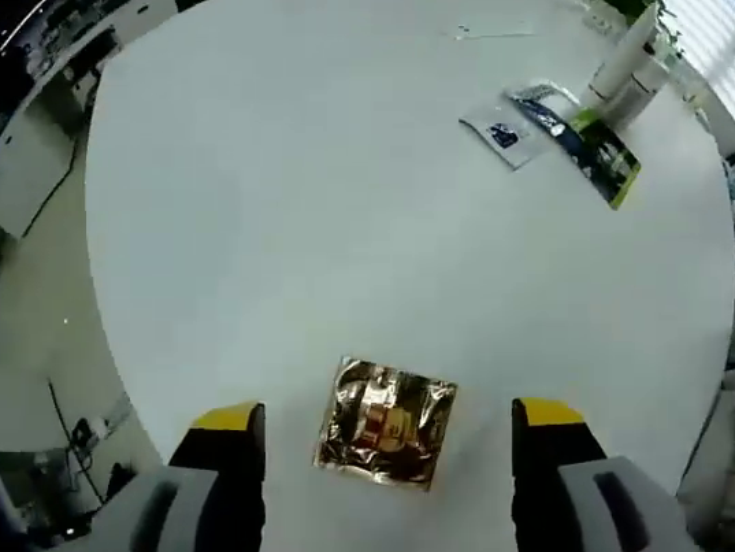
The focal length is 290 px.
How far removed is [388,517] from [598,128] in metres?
0.382

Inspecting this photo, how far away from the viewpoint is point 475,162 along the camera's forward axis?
17.7cm

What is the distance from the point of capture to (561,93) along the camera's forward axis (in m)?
0.216

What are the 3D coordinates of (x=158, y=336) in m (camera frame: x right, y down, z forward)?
(-0.128, 0.037, 0.140)

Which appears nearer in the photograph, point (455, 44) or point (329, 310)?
point (329, 310)

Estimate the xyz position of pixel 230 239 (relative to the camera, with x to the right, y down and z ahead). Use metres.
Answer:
(-0.082, -0.022, 0.158)

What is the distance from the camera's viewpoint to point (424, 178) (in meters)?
0.171

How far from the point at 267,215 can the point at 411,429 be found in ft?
0.467

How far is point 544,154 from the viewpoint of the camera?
183mm

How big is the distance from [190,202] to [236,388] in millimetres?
124

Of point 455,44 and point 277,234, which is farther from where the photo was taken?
point 455,44

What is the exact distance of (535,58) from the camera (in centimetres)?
24.0

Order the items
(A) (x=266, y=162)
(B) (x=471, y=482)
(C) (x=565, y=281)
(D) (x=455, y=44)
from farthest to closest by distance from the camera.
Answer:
1. (D) (x=455, y=44)
2. (A) (x=266, y=162)
3. (C) (x=565, y=281)
4. (B) (x=471, y=482)

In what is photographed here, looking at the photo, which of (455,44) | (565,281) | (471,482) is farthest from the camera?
(455,44)

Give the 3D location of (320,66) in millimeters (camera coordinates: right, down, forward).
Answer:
(-45, -189, 209)

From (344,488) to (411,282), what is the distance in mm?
116

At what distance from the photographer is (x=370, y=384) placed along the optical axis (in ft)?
0.446

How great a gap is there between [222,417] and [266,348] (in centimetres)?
5.5

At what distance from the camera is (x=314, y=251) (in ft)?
0.511

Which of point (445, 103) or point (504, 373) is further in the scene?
point (445, 103)

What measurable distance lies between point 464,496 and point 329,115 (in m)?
0.260

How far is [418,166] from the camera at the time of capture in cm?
17.4

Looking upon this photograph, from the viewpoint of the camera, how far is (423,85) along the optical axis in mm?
202
